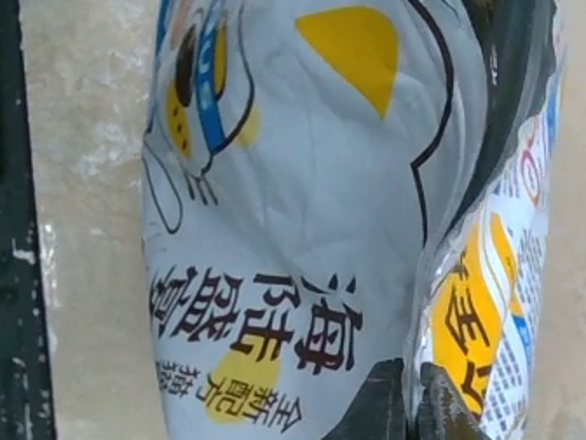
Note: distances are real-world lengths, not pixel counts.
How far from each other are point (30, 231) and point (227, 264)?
9.48 inches

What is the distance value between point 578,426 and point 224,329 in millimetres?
282

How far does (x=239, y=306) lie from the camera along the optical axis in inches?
7.65

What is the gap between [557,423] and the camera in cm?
40.1

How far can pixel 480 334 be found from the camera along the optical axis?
16.1cm

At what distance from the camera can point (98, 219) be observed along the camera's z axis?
1.361ft

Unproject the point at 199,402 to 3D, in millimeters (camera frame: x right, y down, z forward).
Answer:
(-24, 49, 206)

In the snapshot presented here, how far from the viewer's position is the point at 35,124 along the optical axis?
424mm

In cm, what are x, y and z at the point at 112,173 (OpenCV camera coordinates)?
(-9.2, -2.3, 42.0)

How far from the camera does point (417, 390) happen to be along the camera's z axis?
125mm

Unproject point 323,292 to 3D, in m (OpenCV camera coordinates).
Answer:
(0.007, 0.017, 0.173)

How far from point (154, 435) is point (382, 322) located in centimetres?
26.1

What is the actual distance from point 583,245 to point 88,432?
288 millimetres

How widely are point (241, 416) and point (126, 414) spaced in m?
0.217

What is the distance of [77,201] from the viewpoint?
0.416m

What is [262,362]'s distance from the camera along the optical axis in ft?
0.620

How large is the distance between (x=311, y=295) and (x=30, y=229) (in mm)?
269

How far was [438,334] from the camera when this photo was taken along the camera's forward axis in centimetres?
14.5
